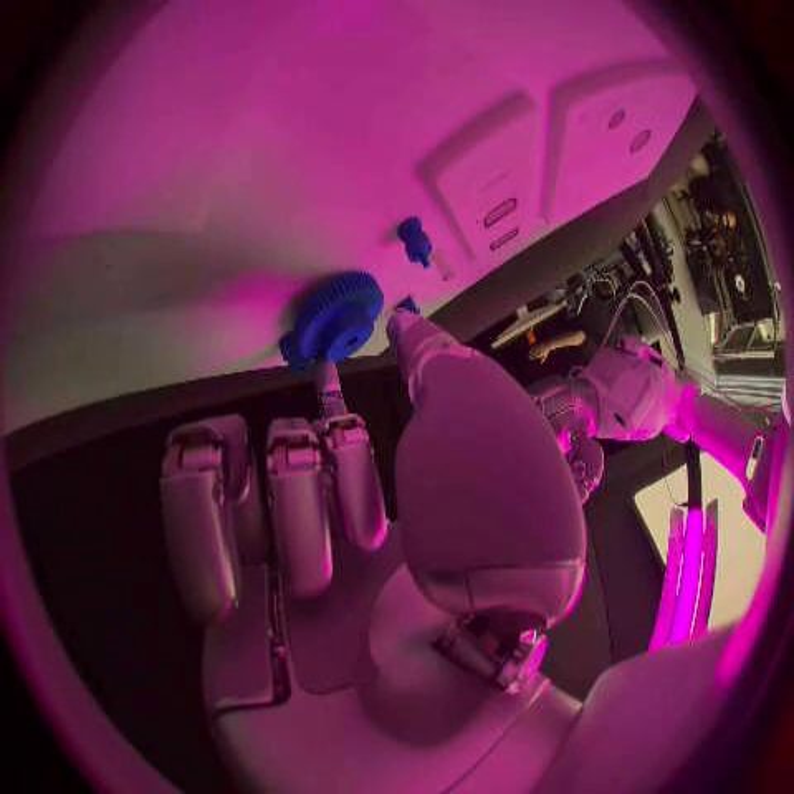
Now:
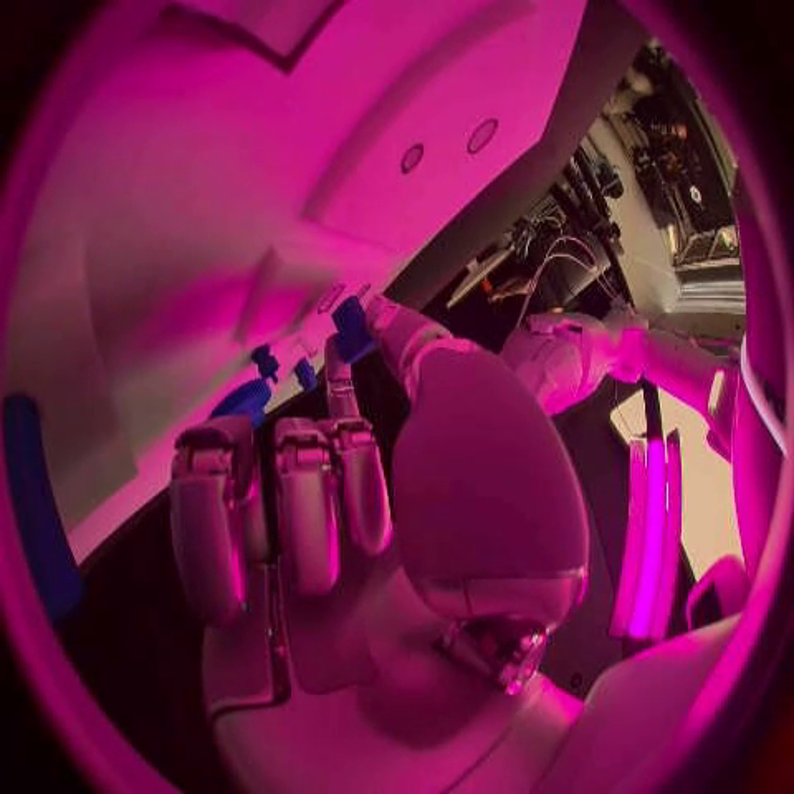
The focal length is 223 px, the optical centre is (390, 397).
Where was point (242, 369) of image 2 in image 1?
[381, 239]
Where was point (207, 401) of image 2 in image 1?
[325, 250]
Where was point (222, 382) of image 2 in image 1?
[357, 234]
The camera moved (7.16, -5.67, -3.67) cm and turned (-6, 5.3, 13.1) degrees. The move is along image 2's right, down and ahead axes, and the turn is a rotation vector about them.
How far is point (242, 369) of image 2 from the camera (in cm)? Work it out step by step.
In image 1: (381, 239)
Lens distortion: too large to triangulate
Estimated depth: about 13.2 cm
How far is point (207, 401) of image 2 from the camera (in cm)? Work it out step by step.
In image 1: (325, 250)
Lens distortion: too large to triangulate
Estimated depth: about 12.0 cm
